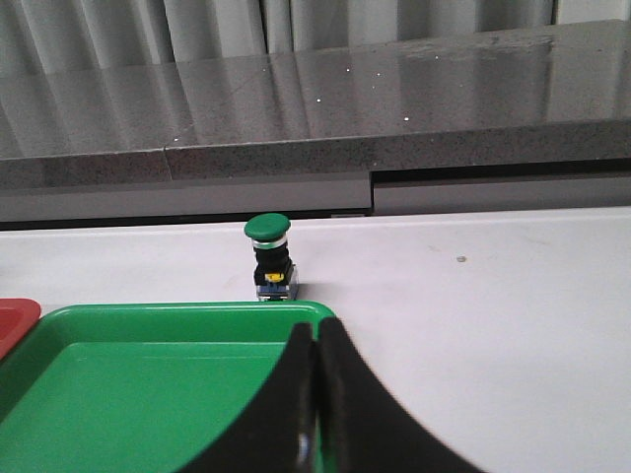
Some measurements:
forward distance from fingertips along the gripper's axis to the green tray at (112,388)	20 cm
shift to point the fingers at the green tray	left by 15 cm and down by 17 cm
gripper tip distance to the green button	29 cm
